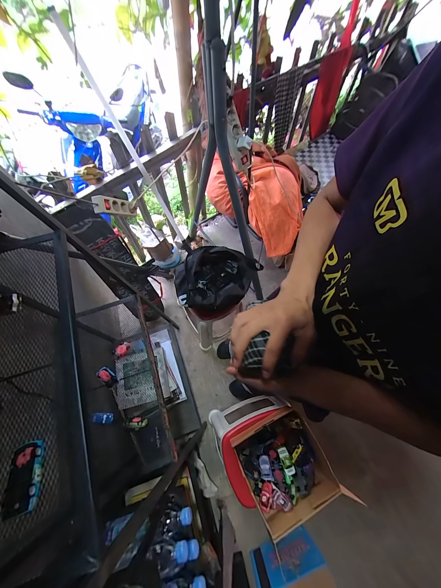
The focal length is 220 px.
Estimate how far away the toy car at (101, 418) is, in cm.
64.7
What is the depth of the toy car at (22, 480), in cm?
28.8
